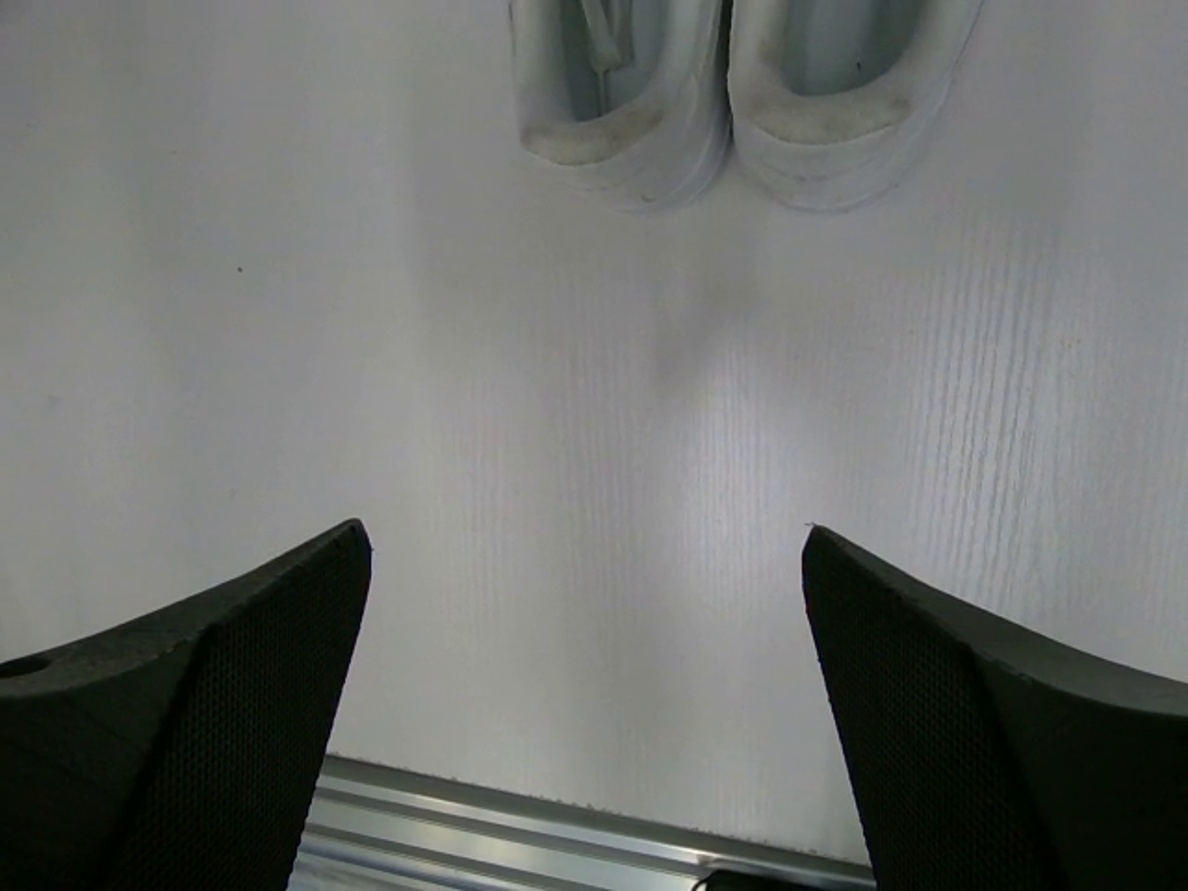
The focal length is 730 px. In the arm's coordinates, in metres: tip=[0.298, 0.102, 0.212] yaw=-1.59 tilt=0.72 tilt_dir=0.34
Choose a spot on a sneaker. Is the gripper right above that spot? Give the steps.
Sneaker: pixel (624, 130)
Going straight down, the gripper lands at: (715, 399)
Offset right in the picture ≈ -0.015 m
Offset up in the picture ≈ 0.096 m
Picture right, in the arm's axes = (cos(yaw), sin(yaw)) = (cos(-1.59), sin(-1.59)) = (-0.019, -1.000)
Picture up, in the arm's axes = (-sin(yaw), cos(yaw)) = (1.000, -0.019)
Move = offset right × picture right + offset up × picture up = -0.015 × (-0.019, -1.000) + 0.096 × (1.000, -0.019) = (0.096, 0.013) m
Target = tip + move = (0.298, 0.102) + (0.096, 0.013) = (0.394, 0.115) m
Length of the move = √(0.096² + 0.013²) = 0.097 m
Lined up (within 0.02 m)? 0.097 ≥ 0.02, so no
